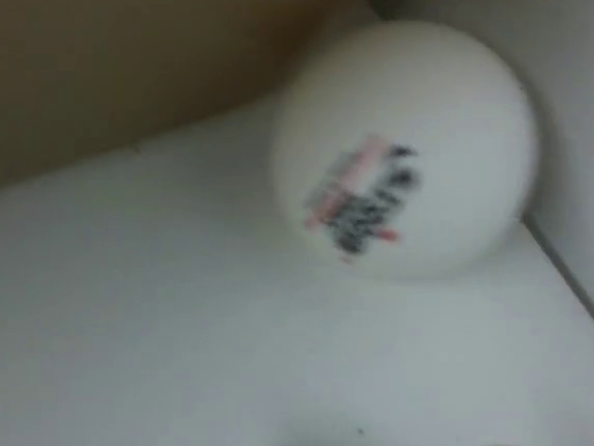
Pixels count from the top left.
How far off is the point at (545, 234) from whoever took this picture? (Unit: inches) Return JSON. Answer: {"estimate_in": 7.1}
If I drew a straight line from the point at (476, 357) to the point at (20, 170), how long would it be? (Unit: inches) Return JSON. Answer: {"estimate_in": 3.2}
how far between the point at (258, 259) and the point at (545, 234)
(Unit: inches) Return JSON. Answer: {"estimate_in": 2.3}
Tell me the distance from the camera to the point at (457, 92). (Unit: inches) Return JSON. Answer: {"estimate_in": 5.6}
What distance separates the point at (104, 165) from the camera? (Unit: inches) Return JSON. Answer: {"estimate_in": 6.4}
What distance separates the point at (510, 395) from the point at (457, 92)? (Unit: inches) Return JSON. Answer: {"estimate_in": 2.1}
